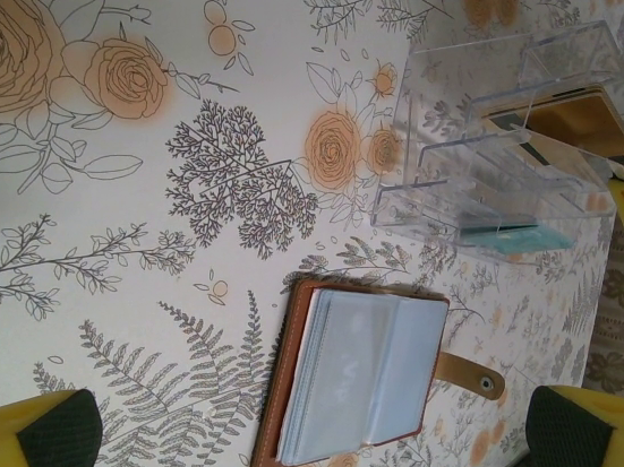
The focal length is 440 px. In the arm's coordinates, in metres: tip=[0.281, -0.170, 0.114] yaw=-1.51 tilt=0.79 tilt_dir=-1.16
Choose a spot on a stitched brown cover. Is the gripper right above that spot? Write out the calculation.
Stitched brown cover: at (263, 464)
Where the gripper would land: (126, 302)
Offset right in the image ≈ 0.058 m
Offset up in the image ≈ -0.100 m
Image right, in the arm's axes = (cos(yaw), sin(yaw)) = (cos(-1.51), sin(-1.51)) = (0.061, -0.998)
Image up, in the arm's axes = (-sin(yaw), cos(yaw)) = (0.998, 0.061)
Move = offset right × image right + offset up × image up = 0.058 × (0.061, -0.998) + (-0.100) × (0.998, 0.061) = (-0.096, -0.064) m
Goal = tip + move = (0.281, -0.170) + (-0.096, -0.064) = (0.185, -0.234) m
Length of the move = √((-0.096)² + (-0.064)²) = 0.115 m
Lined up (within 0.02 m)? 0.115 ≥ 0.02, so no
